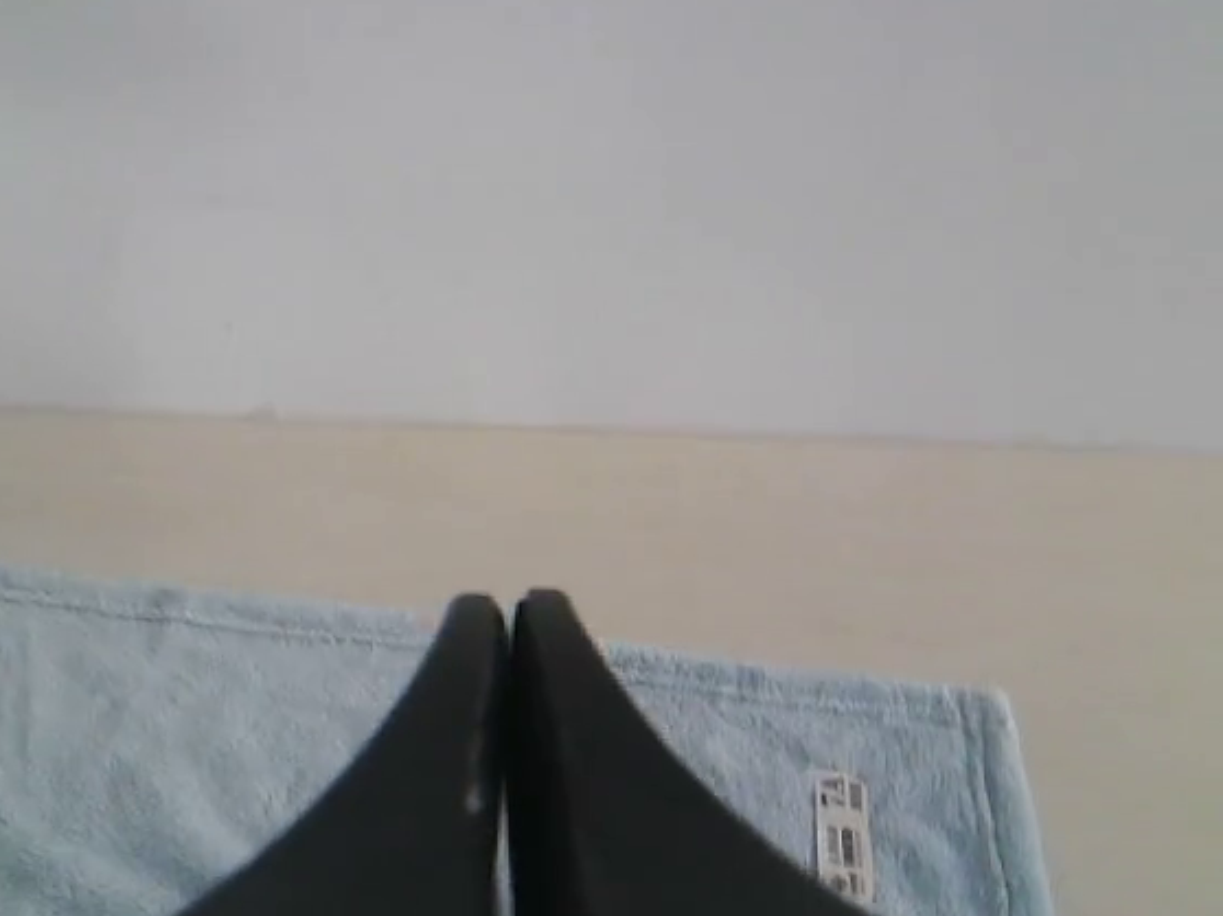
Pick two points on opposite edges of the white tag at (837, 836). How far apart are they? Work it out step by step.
Physical span ≈ 2.1 cm
Opposite edges: (815, 837), (868, 836)
Span in pixels = √((868 - 815)² + (837 - 836)²) = 53 px
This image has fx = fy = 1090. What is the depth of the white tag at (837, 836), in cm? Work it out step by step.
Depth = focal length × physical span / span in pixels = 1090 × 2.1 / 53 = 43.2 cm
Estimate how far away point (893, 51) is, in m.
0.540
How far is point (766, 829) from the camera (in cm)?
44.6
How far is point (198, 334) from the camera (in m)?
0.682
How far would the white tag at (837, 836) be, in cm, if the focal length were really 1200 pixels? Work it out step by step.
Depth = focal length × physical span / span in pixels = 1200 × 2.1 / 53 = 47.5 cm
